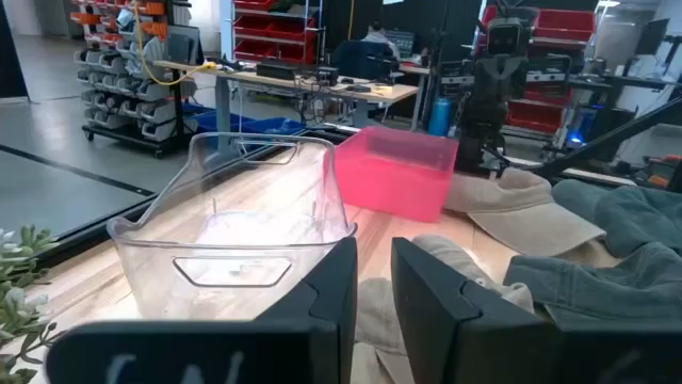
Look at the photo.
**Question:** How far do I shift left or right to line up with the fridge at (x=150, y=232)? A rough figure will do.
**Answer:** Not in frame.

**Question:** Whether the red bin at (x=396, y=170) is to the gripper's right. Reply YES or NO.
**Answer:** YES.

